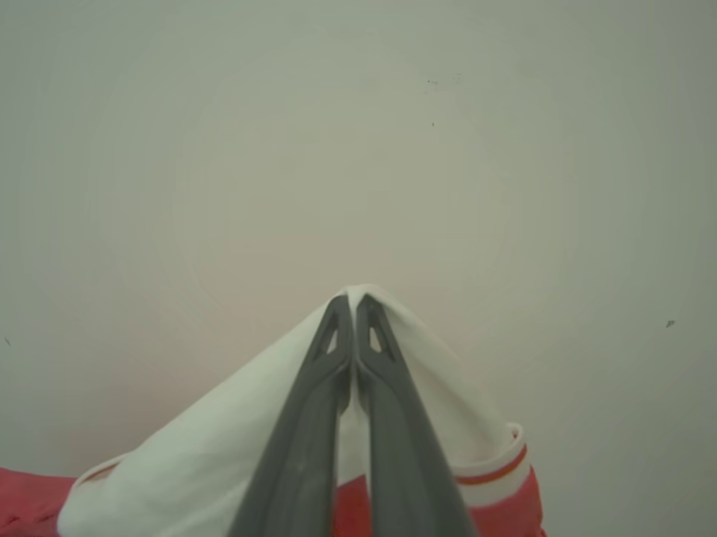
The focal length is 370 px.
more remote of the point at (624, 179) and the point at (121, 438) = point at (121, 438)
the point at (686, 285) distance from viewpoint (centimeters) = 24.2
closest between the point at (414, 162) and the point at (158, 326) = point at (414, 162)
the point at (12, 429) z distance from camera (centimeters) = 36.8
